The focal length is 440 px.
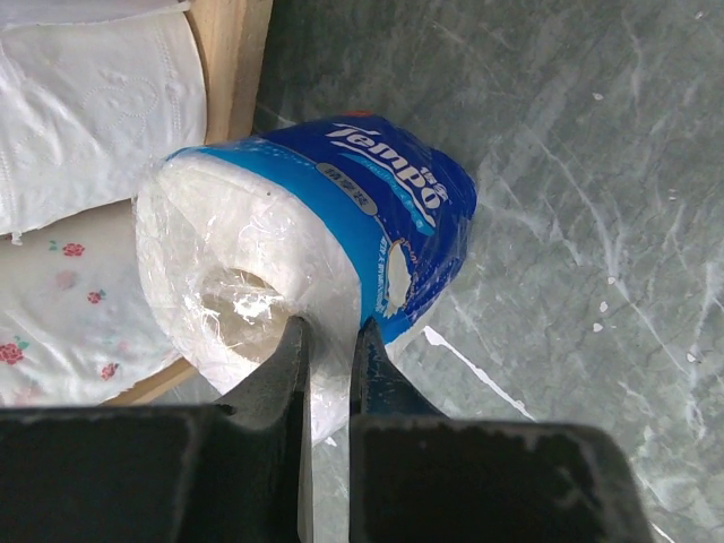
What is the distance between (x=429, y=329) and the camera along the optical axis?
10.30 inches

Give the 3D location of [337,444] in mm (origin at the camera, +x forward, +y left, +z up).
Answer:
(380, 20, -146)

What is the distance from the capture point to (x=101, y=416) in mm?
38

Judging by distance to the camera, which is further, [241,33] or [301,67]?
[301,67]

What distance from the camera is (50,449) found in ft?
0.105

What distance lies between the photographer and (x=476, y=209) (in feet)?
0.696

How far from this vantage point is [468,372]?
25.5 cm

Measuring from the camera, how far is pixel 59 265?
0.215 m

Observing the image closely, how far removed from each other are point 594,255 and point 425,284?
8.5cm

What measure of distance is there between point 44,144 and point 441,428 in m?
0.176

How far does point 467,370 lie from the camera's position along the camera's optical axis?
255 millimetres

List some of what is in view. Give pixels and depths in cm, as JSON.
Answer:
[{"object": "blue-wrapped roll", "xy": [339, 192], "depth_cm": 12.6}]

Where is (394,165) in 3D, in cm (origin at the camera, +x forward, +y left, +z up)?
(15.1, -1.1, 3.7)

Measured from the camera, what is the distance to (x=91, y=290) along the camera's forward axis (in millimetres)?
219

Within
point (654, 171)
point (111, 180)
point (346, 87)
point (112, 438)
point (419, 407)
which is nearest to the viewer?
point (112, 438)

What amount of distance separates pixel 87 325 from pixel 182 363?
0.108m

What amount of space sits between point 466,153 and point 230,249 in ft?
0.403

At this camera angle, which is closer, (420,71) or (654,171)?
(654,171)
